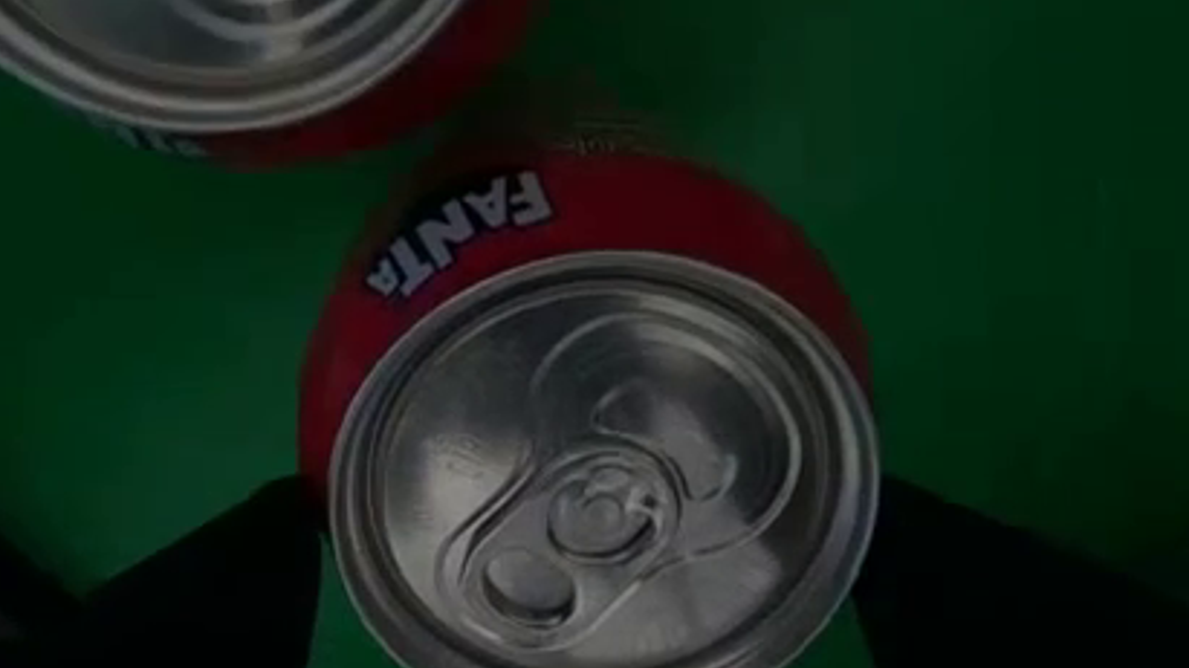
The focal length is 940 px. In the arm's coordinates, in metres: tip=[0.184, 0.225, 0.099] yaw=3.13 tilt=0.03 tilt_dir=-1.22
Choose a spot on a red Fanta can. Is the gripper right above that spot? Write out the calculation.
Red Fanta can: pixel (588, 458)
Spot straight below the gripper: (573, 524)
Error right in the picture ≈ 0.000 m
Error up in the picture ≈ 0.014 m
Picture right, in the arm's axes = (cos(yaw), sin(yaw)) = (cos(3.13), sin(3.13)) = (-1.000, 0.012)
Picture up, in the arm's axes = (-sin(yaw), cos(yaw)) = (-0.012, -1.000)
Move = error right × picture right + error up × picture up = 0.000 × (-1.000, 0.012) + 0.014 × (-0.012, -1.000) = (0.000, -0.014) m
New position = tip + move = (0.184, 0.225) + (0.000, -0.014) = (0.184, 0.211) m
Length of the move = √(0.000² + (-0.014)²) = 0.014 m
Lined up (within 0.02 m)? 0.014 < 0.02, so yes
